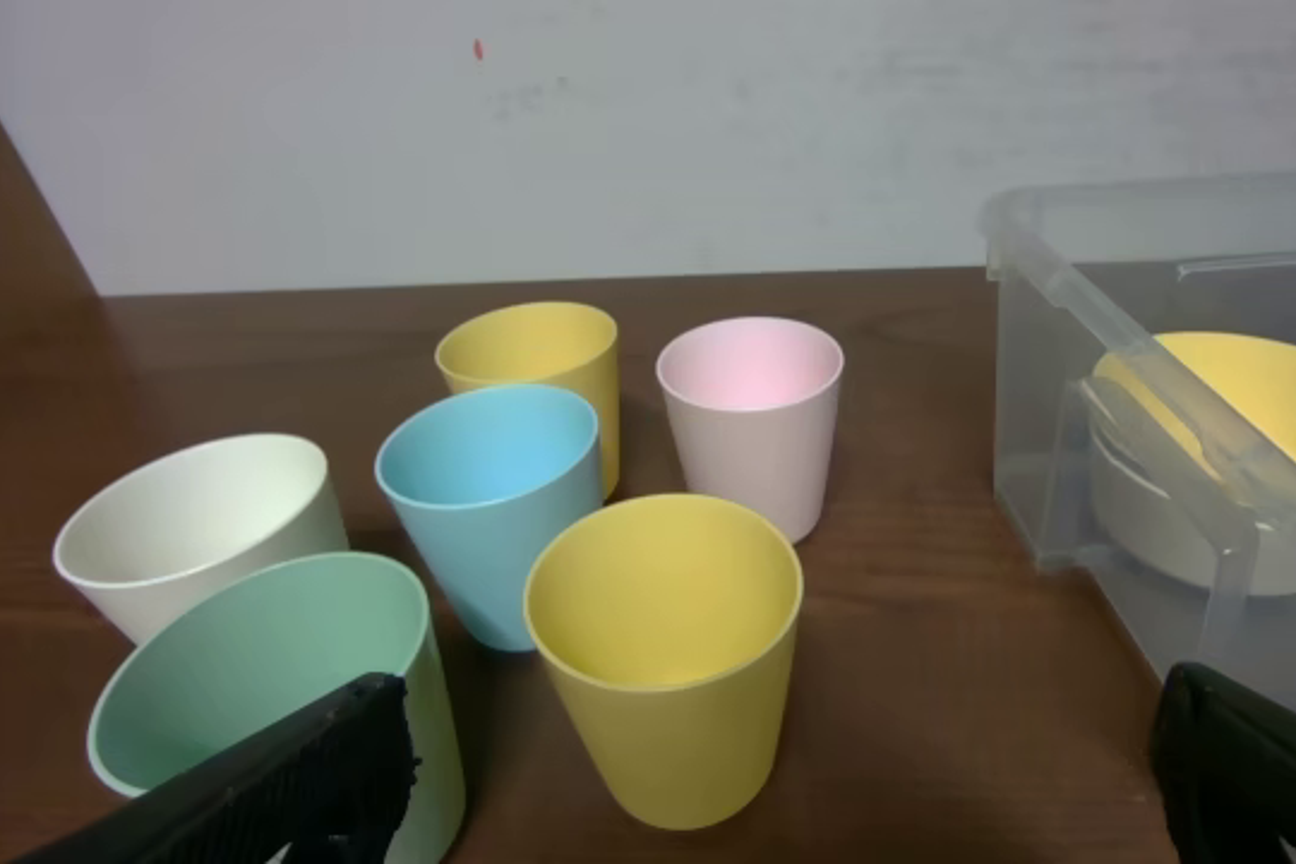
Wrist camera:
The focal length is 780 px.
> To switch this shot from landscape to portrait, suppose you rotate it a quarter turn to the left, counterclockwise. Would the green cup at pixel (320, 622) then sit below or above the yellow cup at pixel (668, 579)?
below
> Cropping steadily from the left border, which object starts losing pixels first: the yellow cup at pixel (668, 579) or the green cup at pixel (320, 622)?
the green cup
